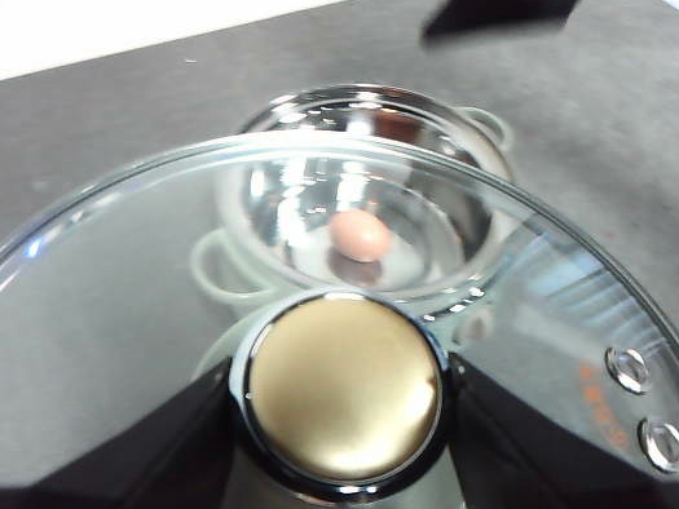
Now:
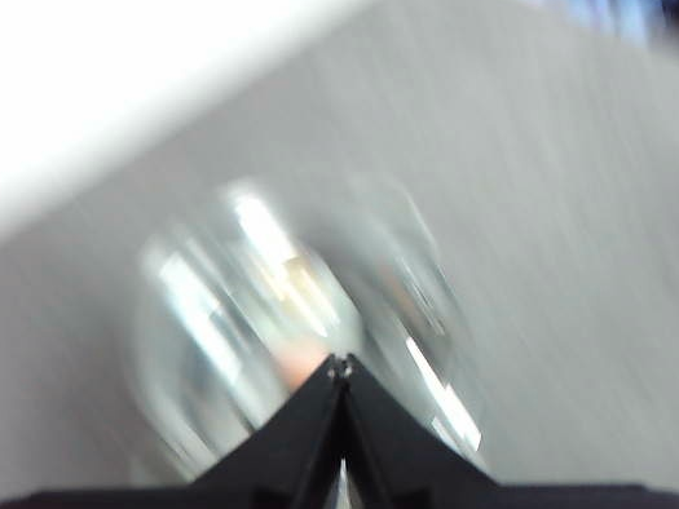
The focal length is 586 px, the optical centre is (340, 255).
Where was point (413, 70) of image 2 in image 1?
[535, 62]
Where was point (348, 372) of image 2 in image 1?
on the gripper
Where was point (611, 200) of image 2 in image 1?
out of view
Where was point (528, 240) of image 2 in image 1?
[608, 229]
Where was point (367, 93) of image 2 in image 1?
[486, 71]
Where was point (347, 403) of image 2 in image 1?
on the gripper
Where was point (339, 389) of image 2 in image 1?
on the gripper
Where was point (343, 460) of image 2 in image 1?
on the gripper
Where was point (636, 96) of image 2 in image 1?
out of view
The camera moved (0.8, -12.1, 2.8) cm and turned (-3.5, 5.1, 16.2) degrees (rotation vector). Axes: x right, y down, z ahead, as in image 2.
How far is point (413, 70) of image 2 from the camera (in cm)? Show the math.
Same point in image 1: (535, 62)
Lens distortion: small
Without the rotation = (535, 62) rotated by (3.5, -5.1, -16.2) degrees = (417, -14)
Parallax in y = -14 - 70 = -84 px
Pixels from centre = -14 - 255 = -269 px
Depth = (focal length * move down - pixels from centre * move ahead) / parallax = (586 * (-12.1) - (-269) * 2.8) / (-84) = (-7090.6 - (-753.2)) / (-84) = -6337.4 / (-84) = 75.4 cm
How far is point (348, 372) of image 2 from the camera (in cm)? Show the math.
Same point in image 1: it moves with the camera, so can't triangulate
Estimated depth ~ 11.7 cm
